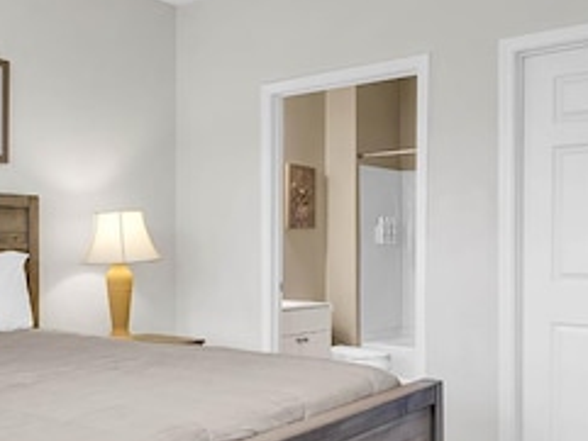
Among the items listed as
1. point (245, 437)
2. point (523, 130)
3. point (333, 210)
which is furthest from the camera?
point (333, 210)

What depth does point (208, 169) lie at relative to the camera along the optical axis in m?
4.55

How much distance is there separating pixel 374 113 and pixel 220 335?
100 inches

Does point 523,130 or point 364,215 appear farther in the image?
point 364,215

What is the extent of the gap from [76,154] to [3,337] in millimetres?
1367

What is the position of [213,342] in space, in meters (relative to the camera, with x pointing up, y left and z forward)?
(-0.73, 0.50, 4.52)

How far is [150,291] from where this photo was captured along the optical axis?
14.6 feet

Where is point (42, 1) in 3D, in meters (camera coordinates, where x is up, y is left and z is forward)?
(1.14, 1.31, 3.83)

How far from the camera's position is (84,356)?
2428mm

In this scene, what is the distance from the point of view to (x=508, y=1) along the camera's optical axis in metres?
3.58

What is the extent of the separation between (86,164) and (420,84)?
5.76 ft

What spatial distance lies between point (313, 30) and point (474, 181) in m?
1.20

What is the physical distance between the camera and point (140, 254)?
12.8 feet

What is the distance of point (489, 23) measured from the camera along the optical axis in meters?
3.62

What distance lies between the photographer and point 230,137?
4.45m

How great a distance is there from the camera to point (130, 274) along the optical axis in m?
3.97

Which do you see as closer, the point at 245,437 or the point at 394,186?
the point at 245,437

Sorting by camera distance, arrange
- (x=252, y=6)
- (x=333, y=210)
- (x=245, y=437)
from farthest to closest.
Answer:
(x=333, y=210) > (x=252, y=6) > (x=245, y=437)

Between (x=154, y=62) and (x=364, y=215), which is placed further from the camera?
(x=364, y=215)

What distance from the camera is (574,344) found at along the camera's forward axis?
3.44 metres

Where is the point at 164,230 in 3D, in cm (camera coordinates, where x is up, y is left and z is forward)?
(-6, 81, 459)

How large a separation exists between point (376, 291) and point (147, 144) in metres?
2.55

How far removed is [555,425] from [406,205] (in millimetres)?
3309
